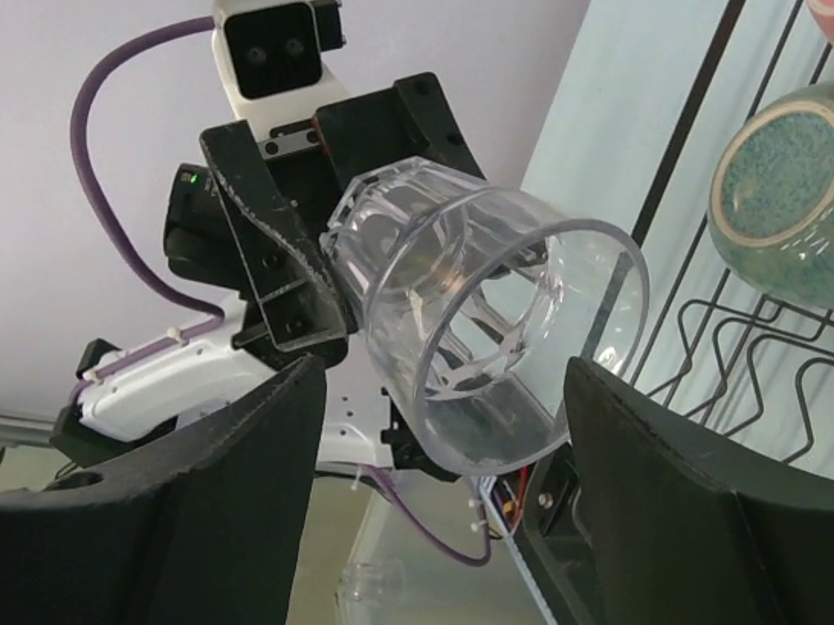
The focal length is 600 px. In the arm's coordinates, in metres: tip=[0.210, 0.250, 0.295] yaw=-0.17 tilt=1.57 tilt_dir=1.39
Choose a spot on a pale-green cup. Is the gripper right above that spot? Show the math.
Pale-green cup: at (825, 210)
Going straight down, the gripper lands at: (445, 364)
Error right in the image ≈ 0.033 m
Error up in the image ≈ 0.104 m
Image right, in the arm's axes = (cos(yaw), sin(yaw)) = (cos(-0.17), sin(-0.17)) = (0.986, -0.169)
Image up, in the arm's axes = (-sin(yaw), cos(yaw)) = (0.169, 0.986)
Move = error right * image right + error up * image up = 0.033 * (0.986, -0.169) + 0.104 * (0.169, 0.986) = (0.050, 0.097) m
Target = tip + move = (0.210, 0.250) + (0.050, 0.097) = (0.260, 0.347) m
Length of the move = sqrt(0.050^2 + 0.097^2) = 0.109 m
Lined up (within 0.02 m)? 0.109 >= 0.02, so no
